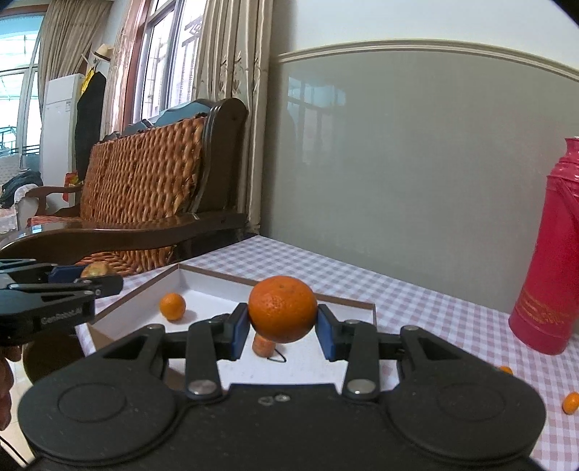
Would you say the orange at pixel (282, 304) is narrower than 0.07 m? yes
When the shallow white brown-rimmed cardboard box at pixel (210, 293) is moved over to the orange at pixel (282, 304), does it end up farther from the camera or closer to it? closer
